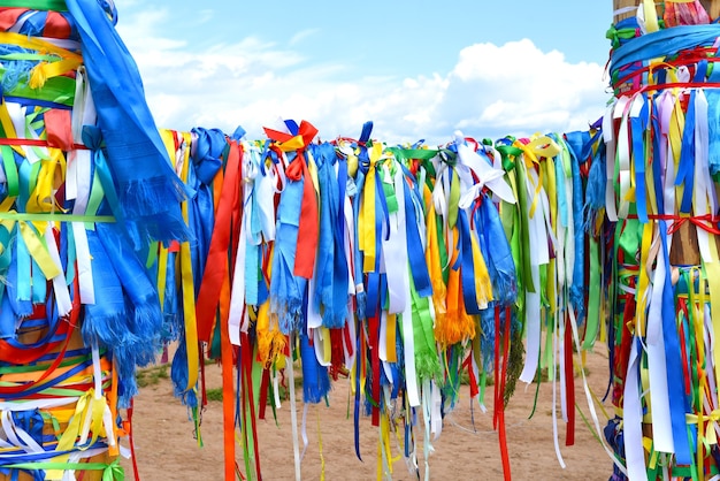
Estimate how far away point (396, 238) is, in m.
1.940
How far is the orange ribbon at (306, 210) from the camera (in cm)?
186.8
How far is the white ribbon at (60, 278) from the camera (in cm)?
156.9
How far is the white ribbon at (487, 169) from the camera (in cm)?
203.3
